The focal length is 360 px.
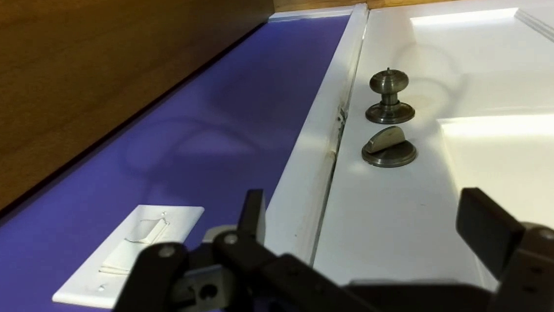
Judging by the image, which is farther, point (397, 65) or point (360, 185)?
point (397, 65)

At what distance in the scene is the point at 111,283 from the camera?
1.012 feet

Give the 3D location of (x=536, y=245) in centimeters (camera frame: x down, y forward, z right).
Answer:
(2.7, 10.5, 7.8)

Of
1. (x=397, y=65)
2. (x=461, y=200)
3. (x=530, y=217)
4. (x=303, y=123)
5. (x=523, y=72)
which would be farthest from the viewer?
(x=397, y=65)

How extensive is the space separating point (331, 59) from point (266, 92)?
22.7cm

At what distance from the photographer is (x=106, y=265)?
1.076 ft

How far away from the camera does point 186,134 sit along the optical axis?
570 millimetres

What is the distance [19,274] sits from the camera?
33.9 centimetres

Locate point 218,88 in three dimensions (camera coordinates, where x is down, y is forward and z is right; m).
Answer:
(-0.141, 0.759, -0.123)

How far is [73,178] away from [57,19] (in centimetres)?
20.6

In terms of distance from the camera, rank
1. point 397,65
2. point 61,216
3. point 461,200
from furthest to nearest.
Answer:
point 397,65
point 61,216
point 461,200

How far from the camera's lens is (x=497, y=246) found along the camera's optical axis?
4.94 inches

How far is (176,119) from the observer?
63.7 cm

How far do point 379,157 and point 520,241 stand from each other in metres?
0.308

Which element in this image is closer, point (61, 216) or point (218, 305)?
point (218, 305)

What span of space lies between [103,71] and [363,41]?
637 millimetres

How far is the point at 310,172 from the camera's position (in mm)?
392

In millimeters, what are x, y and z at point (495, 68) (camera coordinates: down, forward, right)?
(-161, 649, 402)

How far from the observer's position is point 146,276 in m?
0.098

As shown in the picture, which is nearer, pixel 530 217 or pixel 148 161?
pixel 530 217

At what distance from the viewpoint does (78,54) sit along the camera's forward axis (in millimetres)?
512

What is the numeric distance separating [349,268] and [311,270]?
22.0cm
